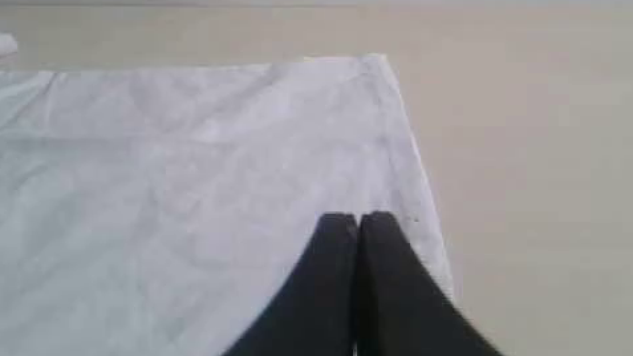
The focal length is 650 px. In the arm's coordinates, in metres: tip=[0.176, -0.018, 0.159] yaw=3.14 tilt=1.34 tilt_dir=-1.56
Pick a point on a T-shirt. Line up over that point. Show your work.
T-shirt: pixel (158, 185)
Spot straight below the gripper: below the picture
Offset right in the picture ≈ -0.128 m
Offset up in the picture ≈ 0.235 m
Picture right, in the arm's axes = (cos(yaw), sin(yaw)) = (cos(3.14), sin(3.14)) = (-1.000, 0.002)
Picture up, in the arm's axes = (-sin(yaw), cos(yaw)) = (-0.002, -1.000)
Move = offset right × picture right + offset up × picture up = -0.128 × (-1.000, 0.002) + 0.235 × (-0.002, -1.000) = (0.128, -0.235) m
New position = tip + move = (0.176, -0.018) + (0.128, -0.235) = (0.304, -0.253) m
Distance to move = √(0.128² + (-0.235)²) = 0.268 m
Lined up before the move (within 0.02 m)? 0.268 ≥ 0.02, so no
